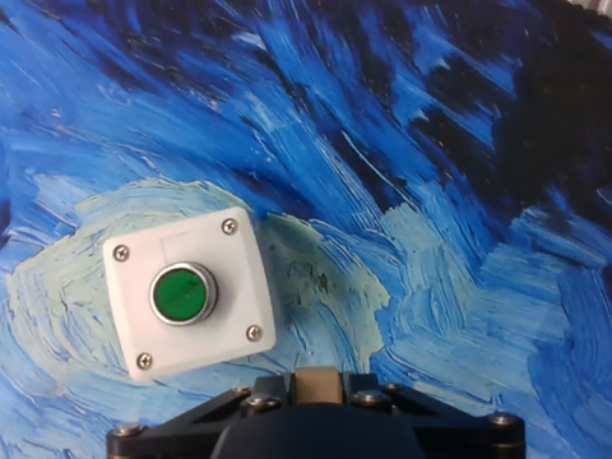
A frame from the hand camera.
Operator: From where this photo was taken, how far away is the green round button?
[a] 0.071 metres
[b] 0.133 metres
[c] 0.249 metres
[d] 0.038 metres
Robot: c
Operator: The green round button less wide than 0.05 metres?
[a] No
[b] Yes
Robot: b
